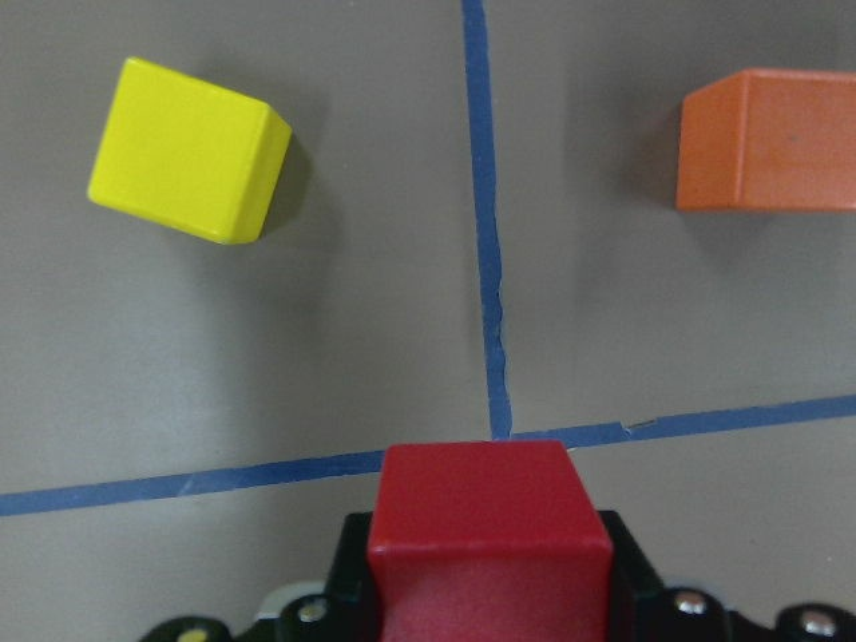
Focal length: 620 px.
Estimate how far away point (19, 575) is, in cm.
27.4
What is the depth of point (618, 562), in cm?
12.9
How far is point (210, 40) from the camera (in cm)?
24.7
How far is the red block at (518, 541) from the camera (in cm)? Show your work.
Actual size ≈ 5.0 cm
Edges: (369, 541), (609, 541)
Size in pixels = 609 - 369 = 240 px
Distance = focal length * actual size / size in pixels = 620 * 5.0 / 240 = 12.9 cm
